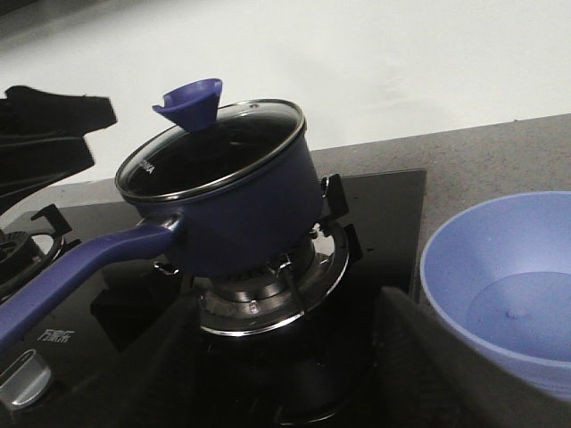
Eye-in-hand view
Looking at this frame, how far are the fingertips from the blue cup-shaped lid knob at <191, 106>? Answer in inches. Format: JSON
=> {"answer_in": 11.0}
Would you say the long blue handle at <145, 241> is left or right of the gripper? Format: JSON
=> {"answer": "left"}
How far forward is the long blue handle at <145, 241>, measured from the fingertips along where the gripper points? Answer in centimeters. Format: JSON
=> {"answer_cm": 17.2}
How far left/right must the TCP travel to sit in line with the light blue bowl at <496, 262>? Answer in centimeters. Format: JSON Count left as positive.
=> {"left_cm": -15.2}
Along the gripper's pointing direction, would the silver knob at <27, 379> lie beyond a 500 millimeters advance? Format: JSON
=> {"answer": false}
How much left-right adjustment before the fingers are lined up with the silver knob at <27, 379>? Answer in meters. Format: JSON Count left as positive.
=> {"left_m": 0.233}
